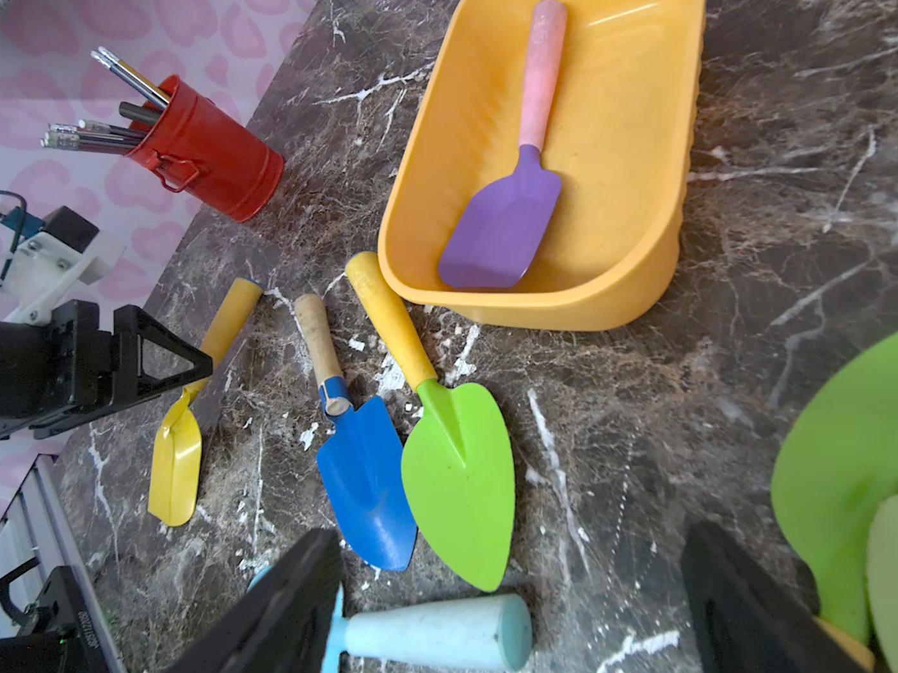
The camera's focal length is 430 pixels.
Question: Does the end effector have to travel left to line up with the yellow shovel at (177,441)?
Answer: Yes.

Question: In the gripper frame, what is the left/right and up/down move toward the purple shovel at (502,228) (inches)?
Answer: 0.1 in left / 0.3 in up.

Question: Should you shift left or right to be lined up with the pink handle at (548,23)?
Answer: Right.

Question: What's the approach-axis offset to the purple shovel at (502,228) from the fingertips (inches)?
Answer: 7.9 in.

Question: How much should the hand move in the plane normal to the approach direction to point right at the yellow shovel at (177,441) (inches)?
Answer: 10.7 in left / 6.5 in down.

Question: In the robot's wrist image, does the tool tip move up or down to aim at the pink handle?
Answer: Up.

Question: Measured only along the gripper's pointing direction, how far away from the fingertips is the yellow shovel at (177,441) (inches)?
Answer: 8.2 in.

